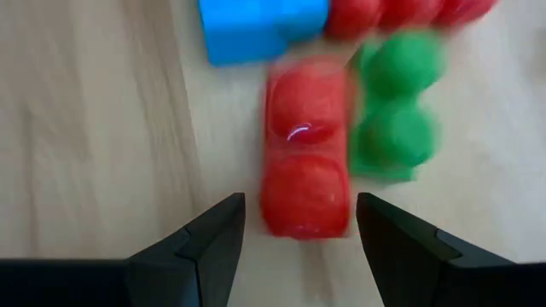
Prompt: If a reach ended at the small green two-stud brick at [392, 112] instead of the small red two-stud brick at [306, 145], which way must the arm go to fix it, right or left?
Response: Left.

Prompt: Splitting the image down the middle, would the left piece hold more or less of the small green two-stud brick at [392, 112] than the right piece?
Response: Less.

